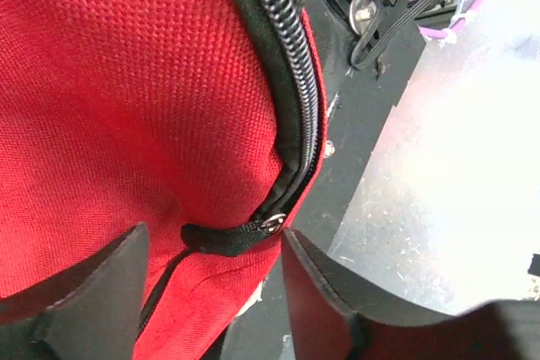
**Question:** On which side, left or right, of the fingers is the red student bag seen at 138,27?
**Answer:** left

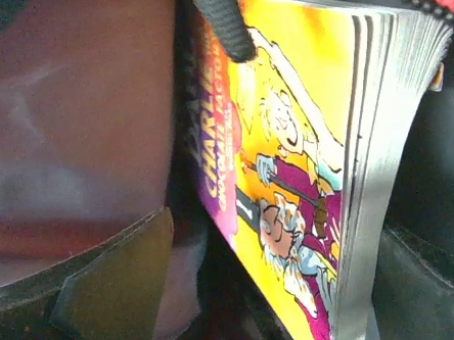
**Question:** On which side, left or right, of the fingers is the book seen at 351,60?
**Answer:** right

